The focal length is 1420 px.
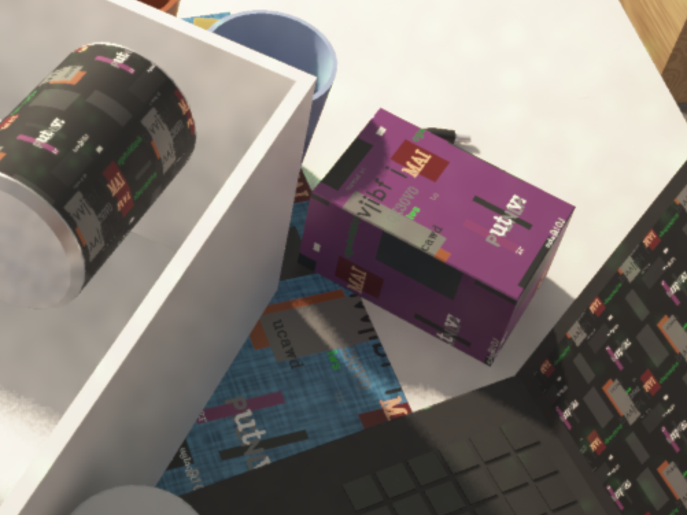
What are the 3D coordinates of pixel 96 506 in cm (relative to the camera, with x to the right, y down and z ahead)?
(-9.8, 9.8, 56.2)

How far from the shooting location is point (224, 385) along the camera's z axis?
76.4cm

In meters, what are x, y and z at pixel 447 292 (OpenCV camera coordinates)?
(0.057, 0.019, 0.771)

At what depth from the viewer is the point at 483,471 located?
73.9 centimetres

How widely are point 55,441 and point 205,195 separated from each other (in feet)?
0.826

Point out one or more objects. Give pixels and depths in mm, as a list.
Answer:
- box (432, 234): 765 mm
- can (65, 177): 585 mm

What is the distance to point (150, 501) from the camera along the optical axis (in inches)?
22.29

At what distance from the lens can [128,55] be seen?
2.102ft

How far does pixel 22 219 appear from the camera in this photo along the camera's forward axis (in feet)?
1.903

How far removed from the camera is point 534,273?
76.0 centimetres

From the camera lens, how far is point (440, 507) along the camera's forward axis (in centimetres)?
72.3

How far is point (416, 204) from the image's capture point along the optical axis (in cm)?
77.7
